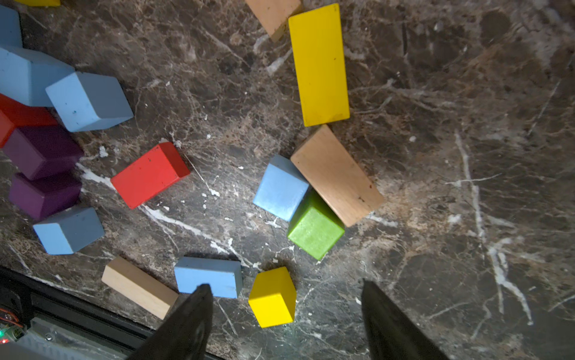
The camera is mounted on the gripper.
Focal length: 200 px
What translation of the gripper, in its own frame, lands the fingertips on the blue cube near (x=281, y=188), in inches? 0.2 inches to the left, 0.9 inches up, 2.1 inches forward.
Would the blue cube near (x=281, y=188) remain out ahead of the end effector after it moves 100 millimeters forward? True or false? False.
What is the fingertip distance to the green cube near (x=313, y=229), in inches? 2.0 inches.
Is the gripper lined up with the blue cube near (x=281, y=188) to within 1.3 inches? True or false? True.
